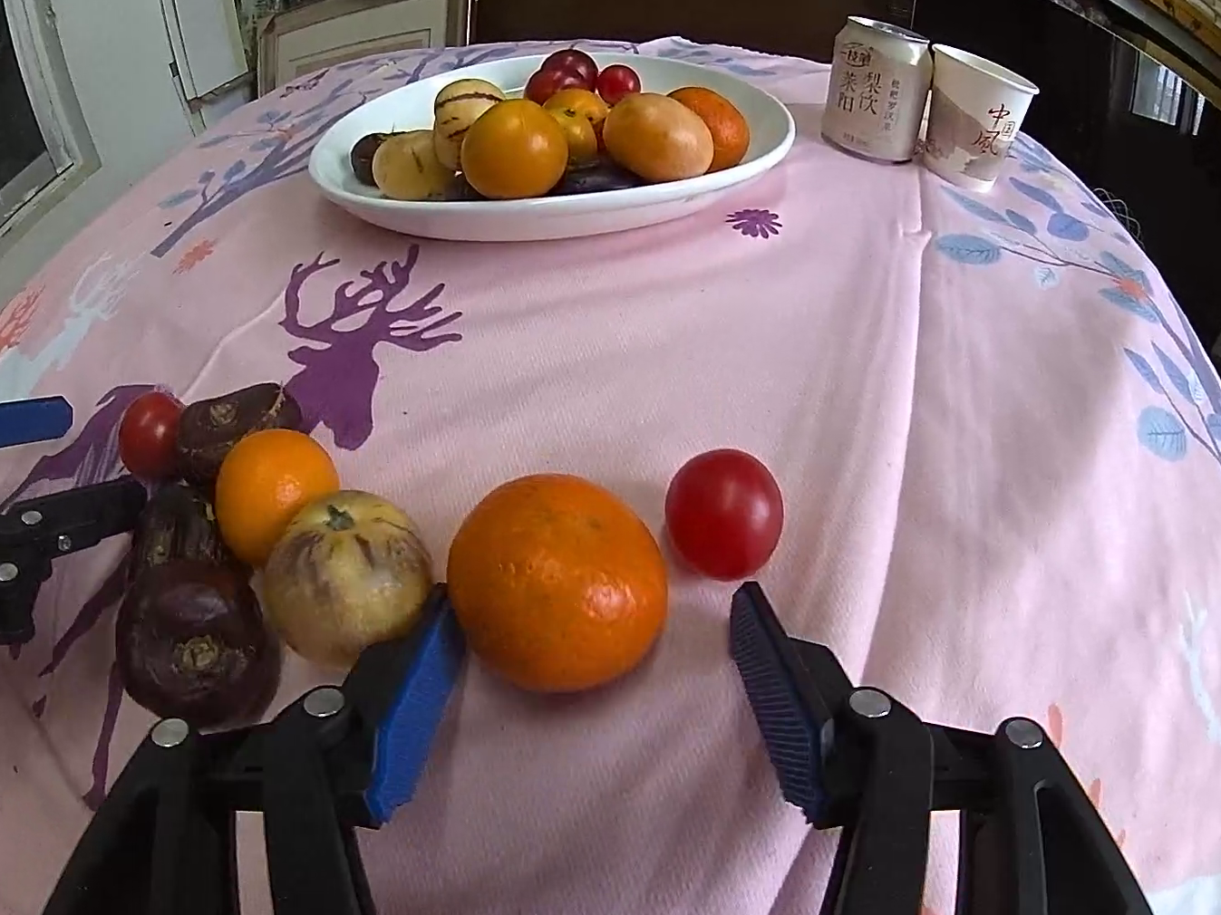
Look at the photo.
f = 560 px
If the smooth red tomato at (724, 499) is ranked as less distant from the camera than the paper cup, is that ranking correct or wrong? correct
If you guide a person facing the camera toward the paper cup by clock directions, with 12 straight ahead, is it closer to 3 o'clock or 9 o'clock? 9 o'clock
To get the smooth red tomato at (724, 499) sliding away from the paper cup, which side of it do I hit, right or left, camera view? right
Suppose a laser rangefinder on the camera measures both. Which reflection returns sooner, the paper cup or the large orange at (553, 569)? the large orange
